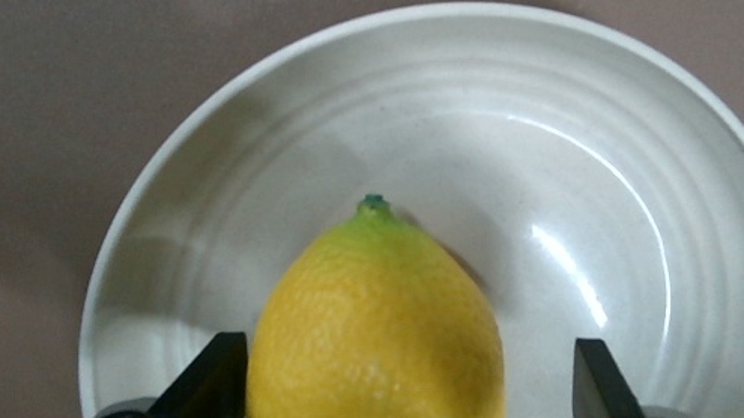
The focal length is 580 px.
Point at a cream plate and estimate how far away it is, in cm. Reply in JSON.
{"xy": [615, 209], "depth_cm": 17.3}
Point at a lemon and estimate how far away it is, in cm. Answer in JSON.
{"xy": [375, 382], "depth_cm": 11.3}
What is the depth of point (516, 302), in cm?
17.6
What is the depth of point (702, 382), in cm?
18.2
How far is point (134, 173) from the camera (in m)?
0.162
